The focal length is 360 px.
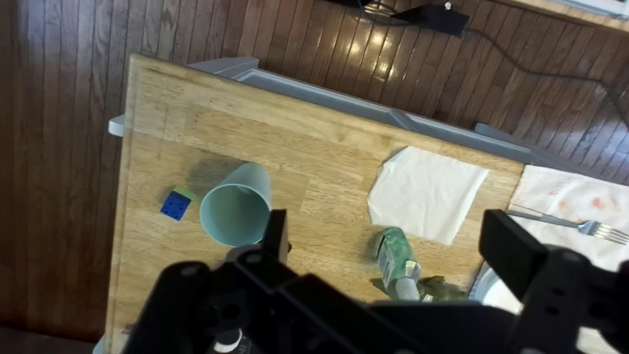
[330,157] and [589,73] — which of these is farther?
[589,73]

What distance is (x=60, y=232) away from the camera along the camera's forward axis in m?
1.676

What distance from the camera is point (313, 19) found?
134.0 cm

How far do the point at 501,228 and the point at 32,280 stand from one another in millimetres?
2240

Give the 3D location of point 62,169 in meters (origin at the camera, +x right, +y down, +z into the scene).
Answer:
(-1.101, -0.042, 1.561)

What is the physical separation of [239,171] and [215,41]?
103.7 centimetres

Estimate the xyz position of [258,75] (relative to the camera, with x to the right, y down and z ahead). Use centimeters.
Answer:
(-15.2, -26.8, 93.2)

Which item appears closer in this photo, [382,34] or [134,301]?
[134,301]

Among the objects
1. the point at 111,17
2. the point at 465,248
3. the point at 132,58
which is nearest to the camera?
the point at 132,58

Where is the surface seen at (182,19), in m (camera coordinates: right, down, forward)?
(-0.502, -0.594, 1.340)

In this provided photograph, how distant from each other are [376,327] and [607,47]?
5.910ft

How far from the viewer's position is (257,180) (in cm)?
48.7

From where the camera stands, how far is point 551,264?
0.112 metres

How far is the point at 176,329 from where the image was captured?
0.085m

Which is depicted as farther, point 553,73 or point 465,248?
point 553,73

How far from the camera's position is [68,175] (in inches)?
61.82

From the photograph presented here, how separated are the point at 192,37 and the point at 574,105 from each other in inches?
60.74

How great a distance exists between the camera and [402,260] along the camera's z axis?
0.533m

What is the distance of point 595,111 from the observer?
1.486 metres

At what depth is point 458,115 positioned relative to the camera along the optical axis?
58.19 inches

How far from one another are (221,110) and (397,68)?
3.409 ft

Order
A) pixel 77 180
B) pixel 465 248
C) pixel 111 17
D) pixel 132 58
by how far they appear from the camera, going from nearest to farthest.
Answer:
pixel 132 58
pixel 465 248
pixel 111 17
pixel 77 180

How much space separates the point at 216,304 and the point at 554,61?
5.555 feet
